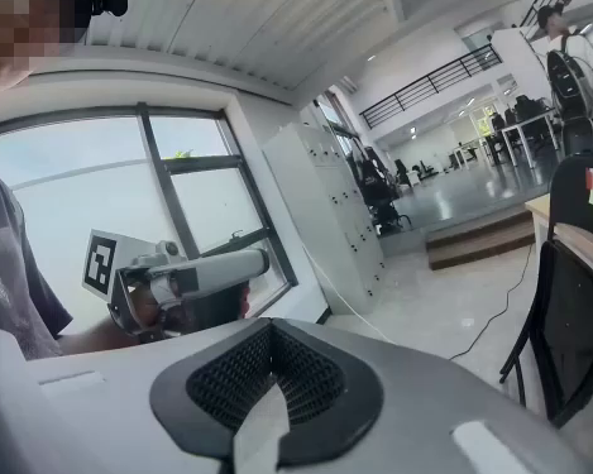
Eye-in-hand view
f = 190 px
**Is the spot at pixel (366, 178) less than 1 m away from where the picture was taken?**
no

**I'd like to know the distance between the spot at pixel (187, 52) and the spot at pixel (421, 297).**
My estimate is 3.01 m.

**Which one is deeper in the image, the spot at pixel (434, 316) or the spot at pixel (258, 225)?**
That would be the spot at pixel (258, 225).

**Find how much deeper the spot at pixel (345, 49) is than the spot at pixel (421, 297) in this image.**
The spot at pixel (345, 49) is farther by 0.26 m.

